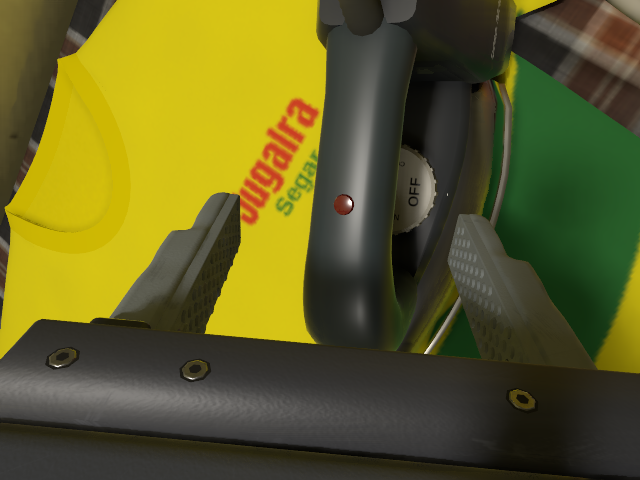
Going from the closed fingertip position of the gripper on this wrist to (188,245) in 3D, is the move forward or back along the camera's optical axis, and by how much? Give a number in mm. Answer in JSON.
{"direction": "back", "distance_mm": 39}

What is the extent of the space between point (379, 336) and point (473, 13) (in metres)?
0.14

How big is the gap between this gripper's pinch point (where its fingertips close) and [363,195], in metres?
0.01

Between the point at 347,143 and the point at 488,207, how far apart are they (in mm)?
113

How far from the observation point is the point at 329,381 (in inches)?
2.77

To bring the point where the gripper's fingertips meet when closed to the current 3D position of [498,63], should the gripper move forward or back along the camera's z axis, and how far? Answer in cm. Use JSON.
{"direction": "forward", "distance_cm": 4.9}

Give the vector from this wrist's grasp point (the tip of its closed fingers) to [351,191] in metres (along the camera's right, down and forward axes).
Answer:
(0.002, -0.013, 0.002)

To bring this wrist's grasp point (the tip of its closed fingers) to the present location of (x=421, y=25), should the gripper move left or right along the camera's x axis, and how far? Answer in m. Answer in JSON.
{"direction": "right", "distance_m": 0.026}

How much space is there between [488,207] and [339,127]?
0.12 m

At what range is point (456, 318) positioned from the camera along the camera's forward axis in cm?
28.1

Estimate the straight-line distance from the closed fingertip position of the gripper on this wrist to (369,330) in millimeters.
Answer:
42

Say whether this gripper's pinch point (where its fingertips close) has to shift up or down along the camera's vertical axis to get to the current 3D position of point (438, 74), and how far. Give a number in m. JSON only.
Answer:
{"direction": "up", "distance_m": 0.072}

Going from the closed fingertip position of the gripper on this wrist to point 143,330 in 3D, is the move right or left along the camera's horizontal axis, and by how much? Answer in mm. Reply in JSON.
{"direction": "left", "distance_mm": 39}

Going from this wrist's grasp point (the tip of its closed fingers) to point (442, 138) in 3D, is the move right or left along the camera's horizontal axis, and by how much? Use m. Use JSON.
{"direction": "right", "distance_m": 0.051}

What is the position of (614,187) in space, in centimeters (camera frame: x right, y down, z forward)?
(15.5, -2.8, 23.9)

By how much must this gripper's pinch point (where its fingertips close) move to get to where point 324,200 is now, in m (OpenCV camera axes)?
(-0.008, -0.011, 0.007)

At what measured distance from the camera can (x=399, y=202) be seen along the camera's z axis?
0.23 metres

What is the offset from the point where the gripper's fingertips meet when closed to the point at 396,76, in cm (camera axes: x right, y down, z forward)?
(1.8, -5.3, -0.3)

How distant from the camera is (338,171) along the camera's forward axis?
0.17 meters

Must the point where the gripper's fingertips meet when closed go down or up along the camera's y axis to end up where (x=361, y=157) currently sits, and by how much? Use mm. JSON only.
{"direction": "up", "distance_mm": 25}
